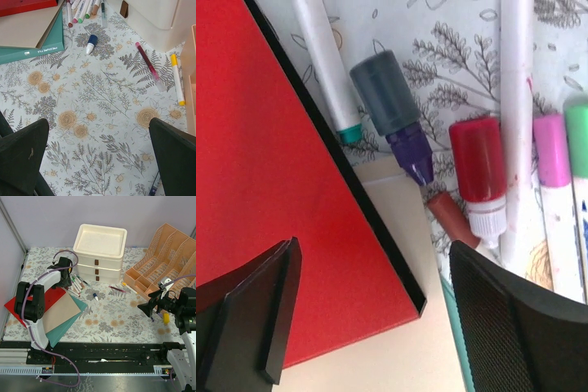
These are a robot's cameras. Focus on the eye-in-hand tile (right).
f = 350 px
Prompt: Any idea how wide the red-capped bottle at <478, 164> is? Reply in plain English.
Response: Close to 0.8 inches.

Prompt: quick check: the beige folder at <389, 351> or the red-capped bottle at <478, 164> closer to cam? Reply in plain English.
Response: The red-capped bottle, by the look of it.

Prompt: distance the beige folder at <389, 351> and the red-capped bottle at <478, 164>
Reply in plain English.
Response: That's roughly 4.3 inches.

